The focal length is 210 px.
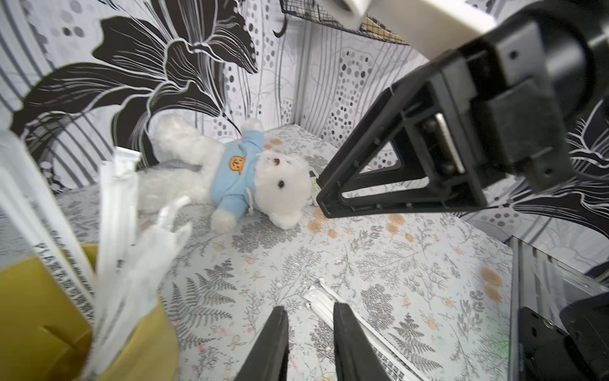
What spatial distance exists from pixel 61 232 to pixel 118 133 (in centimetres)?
38.1

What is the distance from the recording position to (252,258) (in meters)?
0.363

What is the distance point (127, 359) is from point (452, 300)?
0.443 m

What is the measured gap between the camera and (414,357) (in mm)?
298

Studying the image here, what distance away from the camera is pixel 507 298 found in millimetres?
397

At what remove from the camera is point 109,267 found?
0.533ft

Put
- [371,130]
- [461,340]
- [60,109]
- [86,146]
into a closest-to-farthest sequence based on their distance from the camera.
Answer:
[371,130]
[461,340]
[60,109]
[86,146]

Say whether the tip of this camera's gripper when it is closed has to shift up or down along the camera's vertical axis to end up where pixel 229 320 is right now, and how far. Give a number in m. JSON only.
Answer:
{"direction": "down", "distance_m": 0.113}

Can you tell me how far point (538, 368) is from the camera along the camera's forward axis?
0.997ft

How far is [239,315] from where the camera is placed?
29.7 centimetres

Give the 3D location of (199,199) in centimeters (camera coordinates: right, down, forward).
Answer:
(-20.3, 1.4, 40.2)

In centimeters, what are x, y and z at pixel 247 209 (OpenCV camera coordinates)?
(-12.4, 3.4, 43.6)

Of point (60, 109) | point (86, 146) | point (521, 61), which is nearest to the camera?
point (521, 61)

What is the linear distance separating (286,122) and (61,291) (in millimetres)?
718

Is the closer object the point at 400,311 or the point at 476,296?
the point at 400,311

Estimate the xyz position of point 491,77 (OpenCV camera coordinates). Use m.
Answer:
(0.072, -0.042, 0.084)

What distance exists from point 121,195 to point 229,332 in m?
0.212

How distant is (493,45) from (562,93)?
0.030m

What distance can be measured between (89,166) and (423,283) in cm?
67.8

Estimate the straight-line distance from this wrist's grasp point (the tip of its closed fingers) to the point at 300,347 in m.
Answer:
0.235

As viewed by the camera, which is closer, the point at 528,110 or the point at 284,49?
the point at 528,110

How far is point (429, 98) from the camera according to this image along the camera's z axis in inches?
3.58

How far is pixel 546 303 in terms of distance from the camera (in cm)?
40.1

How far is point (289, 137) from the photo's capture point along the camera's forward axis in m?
0.705

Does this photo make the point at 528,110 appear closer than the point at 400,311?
Yes

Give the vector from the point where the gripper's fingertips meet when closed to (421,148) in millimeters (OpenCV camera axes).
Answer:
(53, -69, 6)

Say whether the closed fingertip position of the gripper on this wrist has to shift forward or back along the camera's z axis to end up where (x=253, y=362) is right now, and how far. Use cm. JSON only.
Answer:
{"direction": "back", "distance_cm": 3.3}
